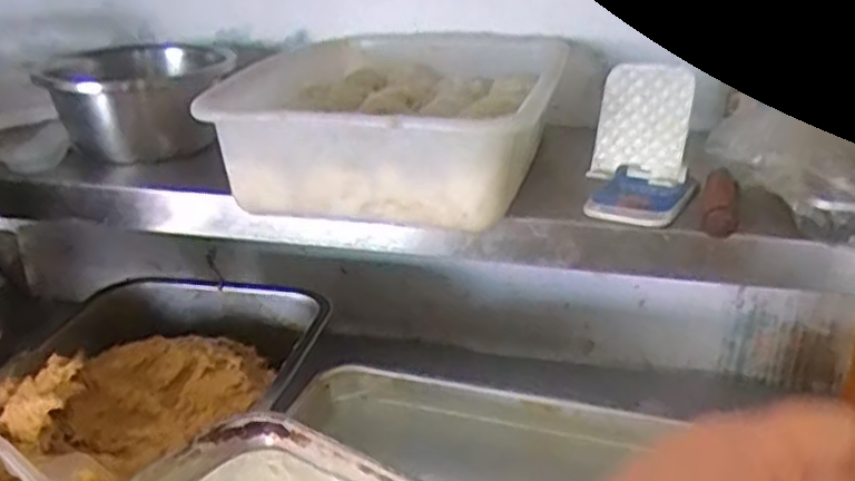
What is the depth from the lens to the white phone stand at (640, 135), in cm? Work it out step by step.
Edge pixels: (641, 63), (642, 227)
True span parallel to the image plane: about 13.3 cm
Apparent span = sqrt((642 - 641)^2 + (227 - 63)^2) = 164 px
Focal length: about 800 px
Depth = focal length * true span / apparent span = 800 * 13.3 / 164 = 64.9 cm
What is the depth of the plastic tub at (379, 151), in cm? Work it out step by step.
Edge pixels: (191, 115), (542, 137)
True span parallel to the image plane: about 33.4 cm
Apparent span = sqrt((542 - 191)^2 + (137 - 115)^2) = 352 px
Depth = focal length * true span / apparent span = 800 * 33.4 / 352 = 75.9 cm
